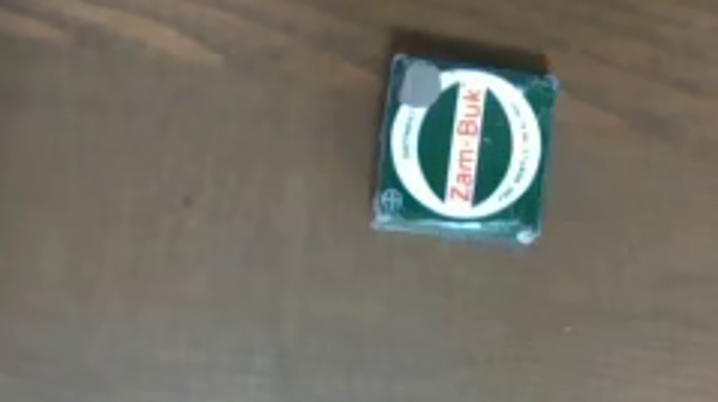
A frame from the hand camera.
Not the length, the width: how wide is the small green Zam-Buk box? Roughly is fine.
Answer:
~6 cm
